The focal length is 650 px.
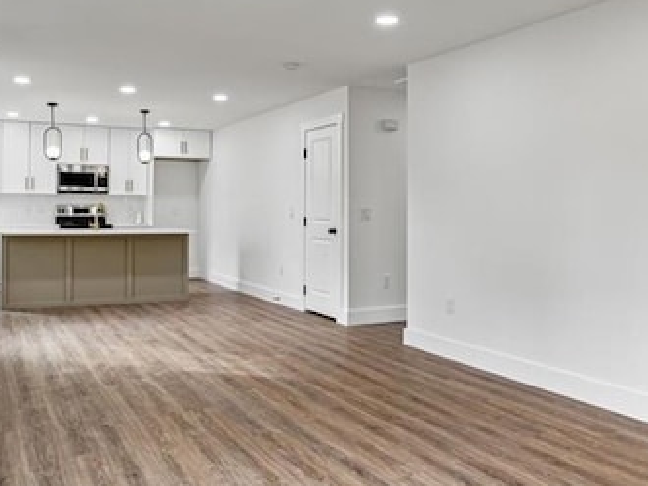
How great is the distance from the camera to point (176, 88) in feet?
22.5

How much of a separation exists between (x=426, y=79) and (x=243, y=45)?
164 centimetres

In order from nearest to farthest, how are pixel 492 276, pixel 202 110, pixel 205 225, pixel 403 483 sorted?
pixel 403 483 < pixel 492 276 < pixel 202 110 < pixel 205 225

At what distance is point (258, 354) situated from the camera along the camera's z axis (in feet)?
17.9

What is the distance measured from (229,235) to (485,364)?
5659 millimetres

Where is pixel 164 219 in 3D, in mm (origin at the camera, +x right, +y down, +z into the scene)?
(-2712, -410, 10863)

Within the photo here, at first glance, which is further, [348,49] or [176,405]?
[348,49]

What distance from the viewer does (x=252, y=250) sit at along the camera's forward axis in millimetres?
9067

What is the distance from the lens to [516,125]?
15.5 feet

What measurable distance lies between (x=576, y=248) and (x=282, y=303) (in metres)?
4.49

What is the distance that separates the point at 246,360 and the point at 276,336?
944 millimetres

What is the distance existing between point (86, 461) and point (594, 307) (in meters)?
3.11

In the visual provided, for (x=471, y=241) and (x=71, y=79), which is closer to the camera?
(x=471, y=241)

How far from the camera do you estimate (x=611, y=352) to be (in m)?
4.09

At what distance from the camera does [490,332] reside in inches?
197

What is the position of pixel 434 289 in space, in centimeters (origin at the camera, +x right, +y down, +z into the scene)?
(94, 39, 562)

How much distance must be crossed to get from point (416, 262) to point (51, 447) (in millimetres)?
3457

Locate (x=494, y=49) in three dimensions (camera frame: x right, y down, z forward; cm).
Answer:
(129, -148, 489)

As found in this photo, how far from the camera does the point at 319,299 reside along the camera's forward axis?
7375 mm

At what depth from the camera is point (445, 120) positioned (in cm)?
540

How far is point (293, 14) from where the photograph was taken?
4.24 meters

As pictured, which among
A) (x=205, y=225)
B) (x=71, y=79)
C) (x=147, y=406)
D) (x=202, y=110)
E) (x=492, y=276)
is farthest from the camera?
(x=205, y=225)

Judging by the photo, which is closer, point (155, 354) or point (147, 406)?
point (147, 406)
